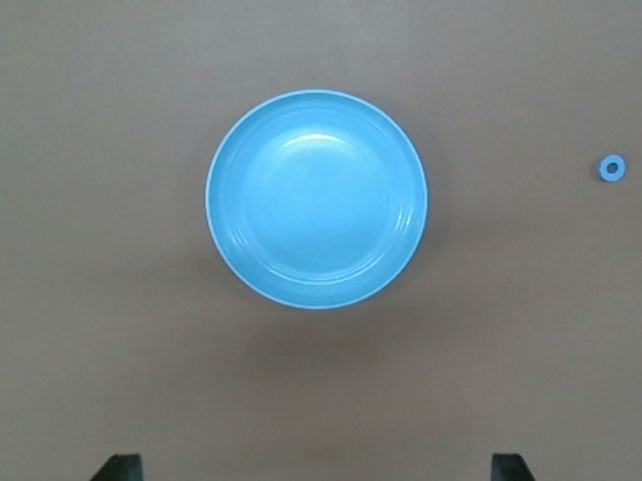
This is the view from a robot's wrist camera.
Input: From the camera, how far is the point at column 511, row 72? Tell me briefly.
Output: Looks like 529 mm.
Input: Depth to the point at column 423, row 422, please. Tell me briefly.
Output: Around 597 mm.
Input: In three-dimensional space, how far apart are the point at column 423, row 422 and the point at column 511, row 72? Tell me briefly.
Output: Approximately 354 mm.
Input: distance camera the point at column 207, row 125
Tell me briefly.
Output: Estimated at 541 mm.
